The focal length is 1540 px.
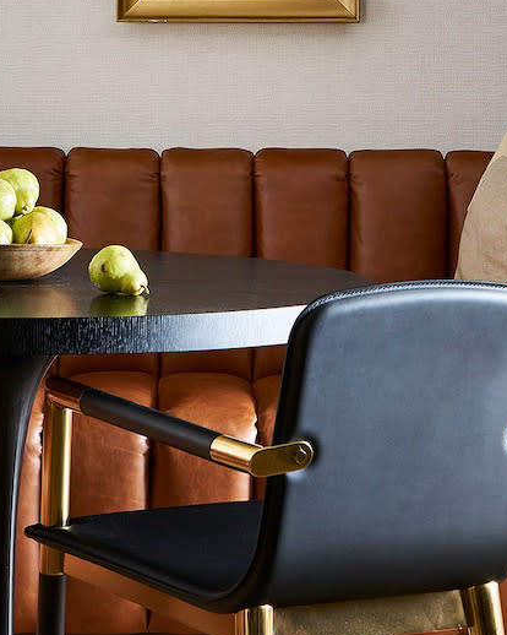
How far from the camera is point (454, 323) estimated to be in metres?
1.71

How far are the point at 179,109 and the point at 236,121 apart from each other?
14 centimetres

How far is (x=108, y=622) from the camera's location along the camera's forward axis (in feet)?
9.40

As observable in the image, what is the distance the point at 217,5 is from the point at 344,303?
6.64 feet

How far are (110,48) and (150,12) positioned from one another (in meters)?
0.13

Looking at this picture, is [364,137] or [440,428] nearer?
[440,428]

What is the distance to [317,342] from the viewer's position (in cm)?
165

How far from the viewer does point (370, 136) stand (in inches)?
142

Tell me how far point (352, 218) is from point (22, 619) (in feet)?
3.60

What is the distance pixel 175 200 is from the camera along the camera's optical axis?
3334 mm

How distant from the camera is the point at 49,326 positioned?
6.24 ft

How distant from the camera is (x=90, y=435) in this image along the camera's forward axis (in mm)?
2839

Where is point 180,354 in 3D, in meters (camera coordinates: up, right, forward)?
(-0.08, -0.16, 3.39)

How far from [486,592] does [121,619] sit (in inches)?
43.5

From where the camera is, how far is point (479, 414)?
1.78 metres

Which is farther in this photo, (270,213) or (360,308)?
(270,213)

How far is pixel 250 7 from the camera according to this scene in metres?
3.53

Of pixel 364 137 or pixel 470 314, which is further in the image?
pixel 364 137

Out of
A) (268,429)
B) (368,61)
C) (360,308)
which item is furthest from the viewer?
(368,61)

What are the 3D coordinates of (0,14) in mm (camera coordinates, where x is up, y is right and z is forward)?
(708, -594, 3562)

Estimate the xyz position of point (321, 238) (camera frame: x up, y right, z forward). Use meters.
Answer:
(0.17, 0.15, 3.34)

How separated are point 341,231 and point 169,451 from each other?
0.75 m

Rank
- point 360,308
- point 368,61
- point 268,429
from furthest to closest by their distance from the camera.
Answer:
point 368,61
point 268,429
point 360,308
